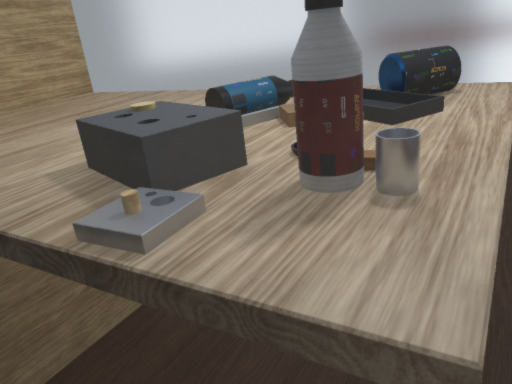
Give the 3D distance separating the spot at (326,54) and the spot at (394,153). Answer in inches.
Roughly 3.6 inches
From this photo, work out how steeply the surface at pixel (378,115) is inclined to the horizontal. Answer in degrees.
Roughly 90 degrees
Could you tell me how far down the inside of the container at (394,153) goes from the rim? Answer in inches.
Roughly 1.6 inches
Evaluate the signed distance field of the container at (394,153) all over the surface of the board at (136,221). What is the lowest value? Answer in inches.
Roughly 5.7 inches
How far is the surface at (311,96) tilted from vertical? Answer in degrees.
Roughly 0 degrees
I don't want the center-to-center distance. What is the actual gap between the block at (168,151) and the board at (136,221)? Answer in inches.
Roughly 0.4 inches
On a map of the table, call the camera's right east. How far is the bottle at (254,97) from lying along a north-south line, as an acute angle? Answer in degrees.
Roughly 55 degrees
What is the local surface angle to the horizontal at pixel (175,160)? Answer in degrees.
Roughly 90 degrees
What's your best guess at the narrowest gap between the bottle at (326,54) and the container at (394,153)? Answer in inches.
Roughly 0.5 inches
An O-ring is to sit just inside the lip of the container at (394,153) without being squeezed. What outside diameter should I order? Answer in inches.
Roughly 1.3 inches
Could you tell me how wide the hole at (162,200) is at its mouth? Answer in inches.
Roughly 0.8 inches
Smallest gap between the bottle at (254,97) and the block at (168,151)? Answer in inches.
Roughly 4.0 inches
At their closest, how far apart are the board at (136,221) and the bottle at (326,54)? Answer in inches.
Roughly 3.6 inches
